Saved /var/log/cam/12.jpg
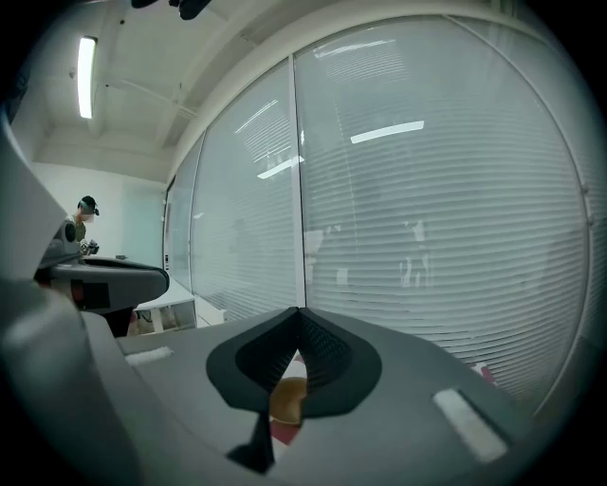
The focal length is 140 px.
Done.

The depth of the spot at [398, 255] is 31 cm.
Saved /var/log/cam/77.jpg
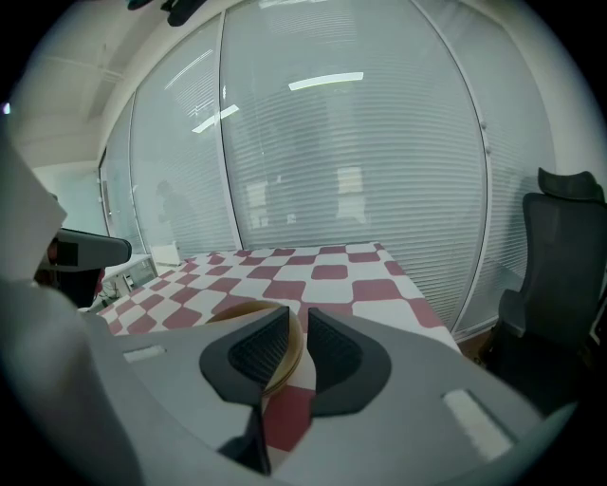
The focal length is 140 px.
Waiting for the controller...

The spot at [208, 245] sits 64 cm from the camera.
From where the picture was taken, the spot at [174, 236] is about 69 cm away.
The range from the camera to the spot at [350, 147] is 40 cm.
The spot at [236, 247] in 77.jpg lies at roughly 58 cm from the camera.
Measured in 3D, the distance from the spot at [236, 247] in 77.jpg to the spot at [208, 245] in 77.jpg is 20 cm.
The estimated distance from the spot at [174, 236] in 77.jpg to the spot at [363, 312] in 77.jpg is 100 cm.
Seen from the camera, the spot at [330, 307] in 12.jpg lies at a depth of 39 cm.
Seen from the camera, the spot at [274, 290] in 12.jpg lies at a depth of 50 cm.
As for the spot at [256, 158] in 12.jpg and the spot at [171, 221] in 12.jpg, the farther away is the spot at [171, 221] in 12.jpg.
